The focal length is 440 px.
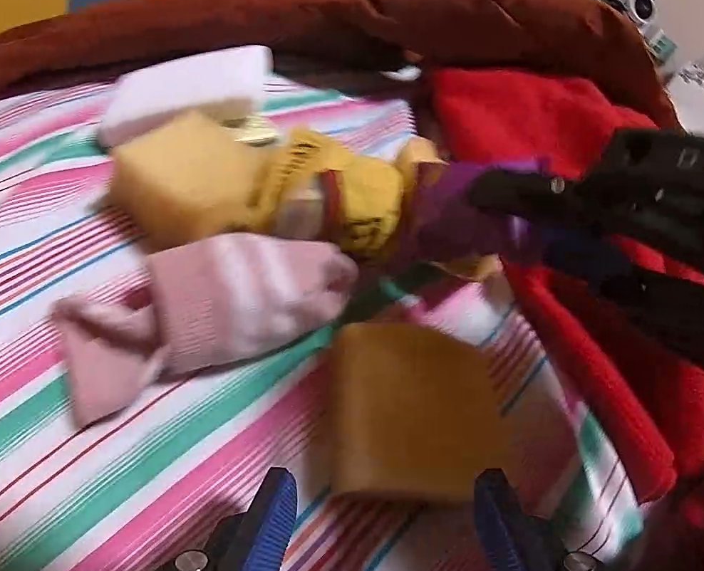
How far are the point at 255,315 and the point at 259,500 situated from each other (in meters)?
0.067

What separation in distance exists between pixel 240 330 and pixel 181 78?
166mm

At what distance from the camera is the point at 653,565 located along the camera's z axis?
13.9 centimetres

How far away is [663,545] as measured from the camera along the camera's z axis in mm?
145

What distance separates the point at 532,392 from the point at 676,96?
2840 millimetres

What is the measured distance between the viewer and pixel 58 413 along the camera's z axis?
12.8cm

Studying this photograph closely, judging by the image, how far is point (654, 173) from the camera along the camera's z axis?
73 millimetres

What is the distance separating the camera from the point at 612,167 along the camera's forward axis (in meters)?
0.083

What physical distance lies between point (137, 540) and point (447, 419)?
0.112 m

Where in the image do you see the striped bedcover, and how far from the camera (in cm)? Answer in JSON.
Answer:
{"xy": [37, 433], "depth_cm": 12.0}

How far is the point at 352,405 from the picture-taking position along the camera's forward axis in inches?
5.42

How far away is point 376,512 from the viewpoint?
0.458 feet

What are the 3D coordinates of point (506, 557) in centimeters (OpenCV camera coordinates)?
(3.1, 5.4, 7.2)

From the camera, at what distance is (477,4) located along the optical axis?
27.4 centimetres

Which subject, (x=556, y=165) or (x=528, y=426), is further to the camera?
(x=556, y=165)

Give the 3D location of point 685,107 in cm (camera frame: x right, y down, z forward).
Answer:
(190.5, -117.7, 189.4)

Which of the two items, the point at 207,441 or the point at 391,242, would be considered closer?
the point at 207,441

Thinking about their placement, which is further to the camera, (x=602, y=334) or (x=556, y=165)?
(x=556, y=165)
